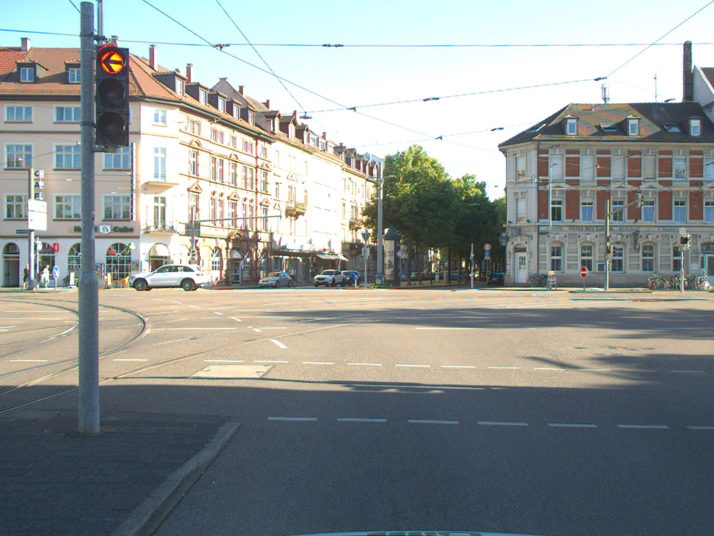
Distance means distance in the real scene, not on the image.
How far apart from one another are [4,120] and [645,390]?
59770 mm

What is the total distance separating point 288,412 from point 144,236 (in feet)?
174

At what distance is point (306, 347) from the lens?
42.1 feet

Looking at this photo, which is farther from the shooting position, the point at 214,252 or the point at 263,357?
the point at 214,252

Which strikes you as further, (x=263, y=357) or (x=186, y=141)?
(x=186, y=141)

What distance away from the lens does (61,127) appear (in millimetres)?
58040

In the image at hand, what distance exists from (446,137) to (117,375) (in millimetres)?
16266

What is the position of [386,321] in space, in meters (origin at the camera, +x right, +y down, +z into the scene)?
(0.74, 1.30, 18.29)

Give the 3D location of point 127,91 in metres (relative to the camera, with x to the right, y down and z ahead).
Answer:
(-1.93, -1.41, 6.13)

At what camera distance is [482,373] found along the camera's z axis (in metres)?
10.1

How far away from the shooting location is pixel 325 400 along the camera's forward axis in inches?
310

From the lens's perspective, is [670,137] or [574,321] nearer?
[574,321]

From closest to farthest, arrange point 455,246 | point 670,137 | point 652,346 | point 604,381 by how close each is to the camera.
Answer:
point 604,381 < point 652,346 < point 670,137 < point 455,246

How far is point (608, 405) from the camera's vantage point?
7891mm

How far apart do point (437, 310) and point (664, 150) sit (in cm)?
4259

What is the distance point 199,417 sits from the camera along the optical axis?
6982 millimetres

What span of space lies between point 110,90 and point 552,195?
178ft

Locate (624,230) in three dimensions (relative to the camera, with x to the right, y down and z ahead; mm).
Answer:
(21509, -2847, 57092)

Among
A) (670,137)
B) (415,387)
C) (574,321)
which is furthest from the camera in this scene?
(670,137)

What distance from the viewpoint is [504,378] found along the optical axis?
9.59m

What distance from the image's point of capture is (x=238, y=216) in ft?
230

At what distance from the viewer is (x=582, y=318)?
19.5m

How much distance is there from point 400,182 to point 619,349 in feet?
182
